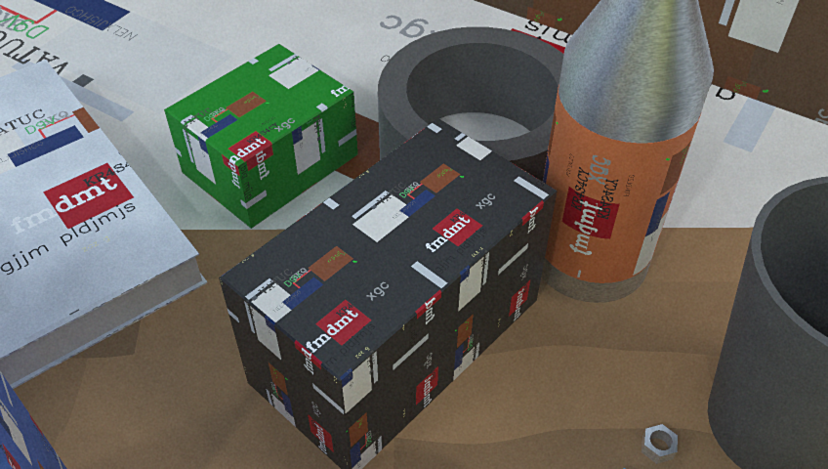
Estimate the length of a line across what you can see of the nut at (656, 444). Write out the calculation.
Physical size: about 1.4 cm
Opposite edges: (641, 444), (677, 444)
Size in the image = 677 - 641 = 36 px
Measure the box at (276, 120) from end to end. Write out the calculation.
Physical size: about 9.2 cm
Opposite edges: (191, 180), (335, 80)
Size in the image = sqrt((335 - 191)^2 + (180 - 80)^2) = 175 px
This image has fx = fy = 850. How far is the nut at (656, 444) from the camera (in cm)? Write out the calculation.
Depth = focal length * physical size / size in the image = 850 * 1.4 / 36 = 33.1 cm
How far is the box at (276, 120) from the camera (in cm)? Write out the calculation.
Depth = focal length * physical size / size in the image = 850 * 9.2 / 175 = 44.7 cm
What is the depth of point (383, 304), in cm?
30.2
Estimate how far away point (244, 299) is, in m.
0.304
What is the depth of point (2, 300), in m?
0.369
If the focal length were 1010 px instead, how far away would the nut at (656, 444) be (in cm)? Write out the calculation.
Depth = focal length * physical size / size in the image = 1010 * 1.4 / 36 = 39.3 cm
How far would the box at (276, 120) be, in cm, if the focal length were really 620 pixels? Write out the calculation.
Depth = focal length * physical size / size in the image = 620 * 9.2 / 175 = 32.6 cm
